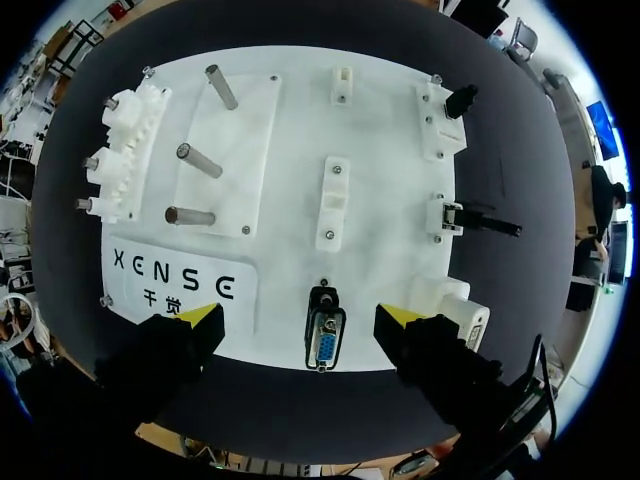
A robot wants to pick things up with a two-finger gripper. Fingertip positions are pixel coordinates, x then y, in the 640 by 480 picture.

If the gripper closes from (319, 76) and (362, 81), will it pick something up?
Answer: Yes

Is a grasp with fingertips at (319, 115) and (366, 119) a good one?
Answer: No

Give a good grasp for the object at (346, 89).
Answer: [[317, 83], [365, 87]]

